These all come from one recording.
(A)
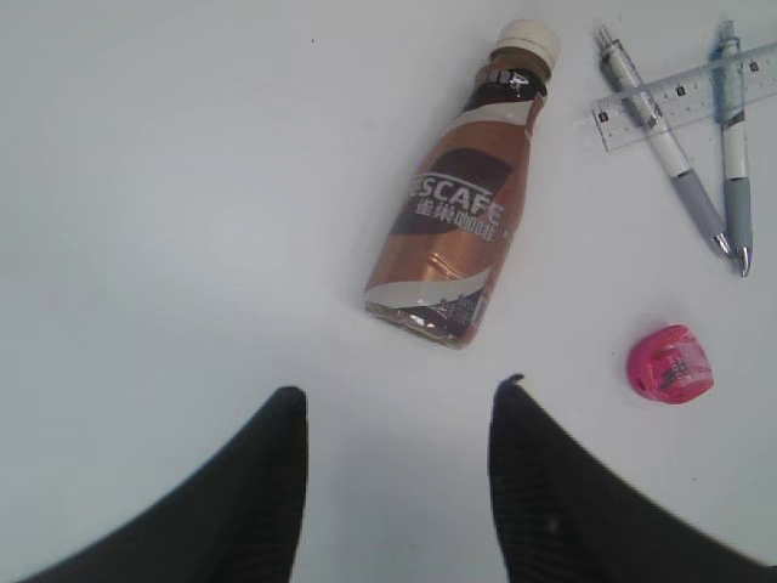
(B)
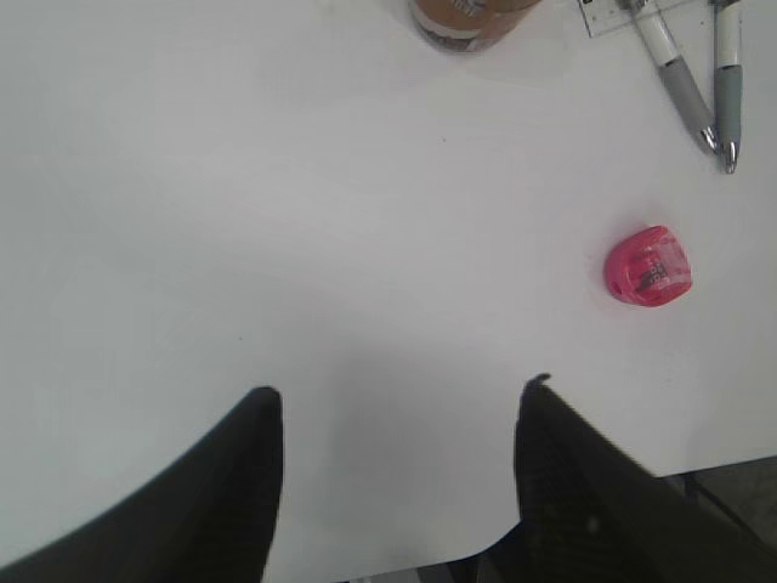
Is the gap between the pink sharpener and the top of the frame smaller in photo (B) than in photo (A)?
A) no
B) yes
B
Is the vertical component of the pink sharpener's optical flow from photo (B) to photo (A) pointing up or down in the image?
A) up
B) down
B
